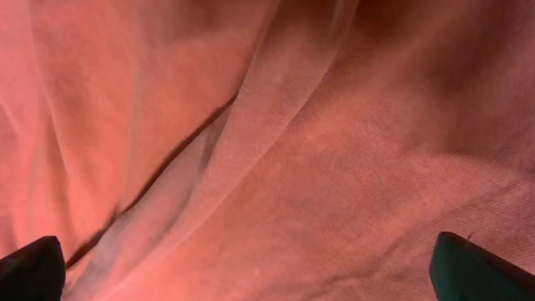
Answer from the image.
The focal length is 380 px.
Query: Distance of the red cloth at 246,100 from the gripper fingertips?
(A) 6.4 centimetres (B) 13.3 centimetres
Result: A
